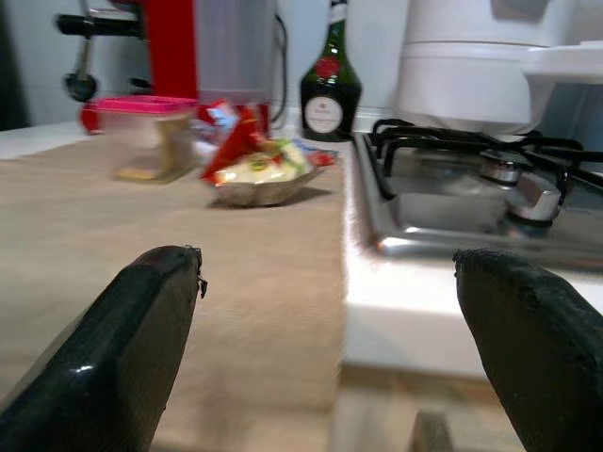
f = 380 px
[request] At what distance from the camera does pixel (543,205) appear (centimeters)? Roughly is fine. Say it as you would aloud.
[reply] twenty-two centimetres
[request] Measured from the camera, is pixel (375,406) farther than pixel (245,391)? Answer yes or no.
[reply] yes
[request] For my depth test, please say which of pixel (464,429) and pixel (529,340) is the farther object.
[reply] pixel (464,429)
